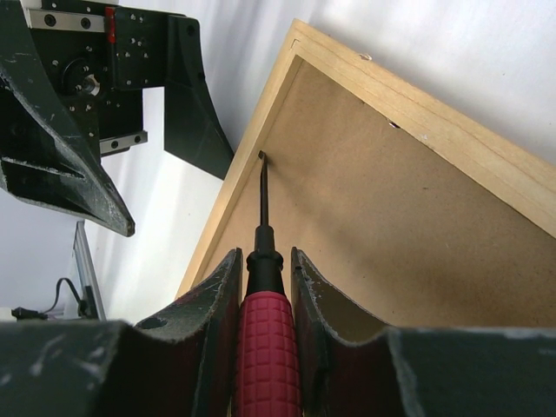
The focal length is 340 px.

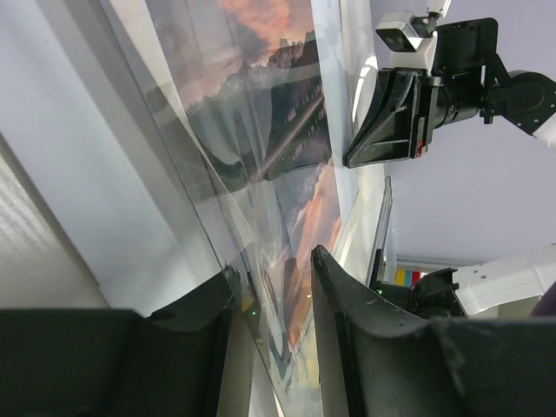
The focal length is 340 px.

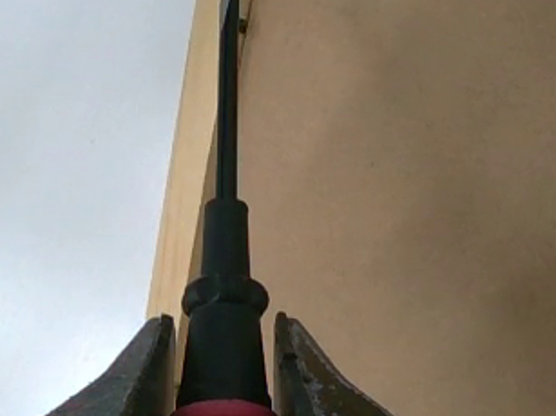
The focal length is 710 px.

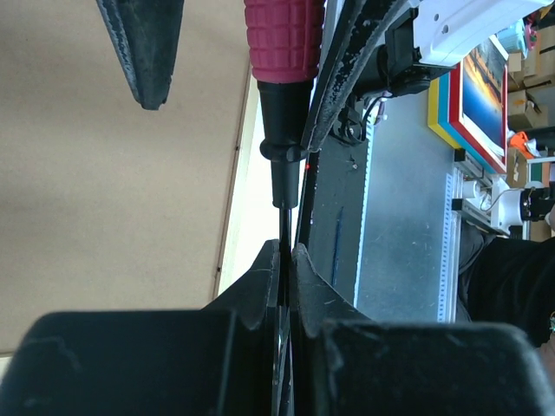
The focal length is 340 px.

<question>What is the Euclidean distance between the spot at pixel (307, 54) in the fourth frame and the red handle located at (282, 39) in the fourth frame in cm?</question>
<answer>~0.8 centimeters</answer>
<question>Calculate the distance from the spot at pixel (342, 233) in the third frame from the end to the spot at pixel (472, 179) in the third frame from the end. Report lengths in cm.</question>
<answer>~47.5 centimeters</answer>
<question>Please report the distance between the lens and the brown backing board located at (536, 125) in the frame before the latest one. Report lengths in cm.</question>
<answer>~17.1 centimeters</answer>
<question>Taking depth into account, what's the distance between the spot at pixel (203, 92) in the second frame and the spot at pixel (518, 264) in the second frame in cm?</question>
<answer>~53.4 centimeters</answer>
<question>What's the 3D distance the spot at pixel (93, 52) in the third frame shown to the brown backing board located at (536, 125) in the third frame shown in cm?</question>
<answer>~15.9 centimeters</answer>
